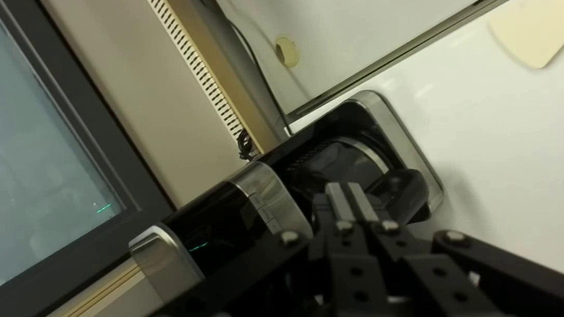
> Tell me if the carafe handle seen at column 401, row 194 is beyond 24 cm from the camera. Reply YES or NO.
YES
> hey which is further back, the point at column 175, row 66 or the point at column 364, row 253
the point at column 175, row 66
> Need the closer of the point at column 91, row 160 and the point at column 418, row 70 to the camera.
the point at column 418, row 70
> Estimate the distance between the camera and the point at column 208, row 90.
~85.2 cm
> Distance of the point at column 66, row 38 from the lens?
~71.7 cm
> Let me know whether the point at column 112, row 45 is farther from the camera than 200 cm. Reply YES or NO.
NO
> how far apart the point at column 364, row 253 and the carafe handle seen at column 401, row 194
~34.0 cm
